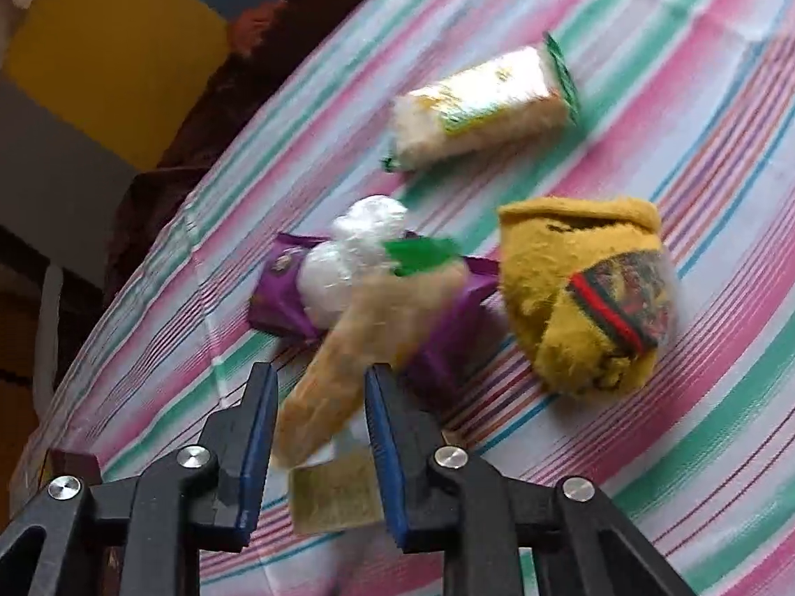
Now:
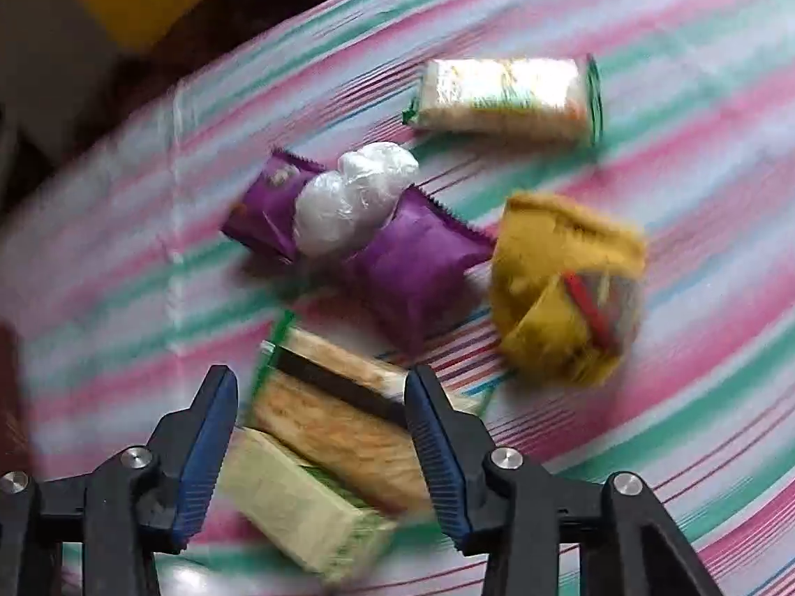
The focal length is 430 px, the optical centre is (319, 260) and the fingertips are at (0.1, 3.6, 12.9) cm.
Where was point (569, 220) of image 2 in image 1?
[562, 219]
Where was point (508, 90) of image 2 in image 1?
[474, 101]
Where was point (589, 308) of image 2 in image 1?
[606, 307]
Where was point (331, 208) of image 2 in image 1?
[331, 278]
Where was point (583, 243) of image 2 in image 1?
[582, 238]
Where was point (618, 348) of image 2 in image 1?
[650, 340]
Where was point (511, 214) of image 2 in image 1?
[505, 231]
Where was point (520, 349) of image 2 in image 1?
[547, 373]
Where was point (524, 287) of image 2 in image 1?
[535, 306]
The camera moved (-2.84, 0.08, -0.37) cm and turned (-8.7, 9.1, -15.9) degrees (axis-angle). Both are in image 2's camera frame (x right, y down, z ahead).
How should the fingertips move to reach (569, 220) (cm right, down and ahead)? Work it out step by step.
In image 1: (562, 219)
Lens distortion: too large to triangulate
Depth by eye ~ 13.8 cm
Right of the camera ~ 9.1 cm
Down from the camera ~ -1.4 cm
Offset = (right, down, depth) - fingertips = (9.1, -1.4, 13.8) - (0.1, 3.6, 12.9) = (9.0, -5.0, 0.9) cm
Is that point where the fingertips would close? no
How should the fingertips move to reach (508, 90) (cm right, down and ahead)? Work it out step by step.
In image 1: (474, 101)
Lens distortion: too large to triangulate
Depth by eye ~ 19.5 cm
Right of the camera ~ 9.8 cm
Down from the camera ~ -8.8 cm
Offset = (right, down, depth) - fingertips = (9.8, -8.8, 19.5) - (0.1, 3.6, 12.9) = (9.7, -12.4, 6.6) cm
Is that point where the fingertips would close? no
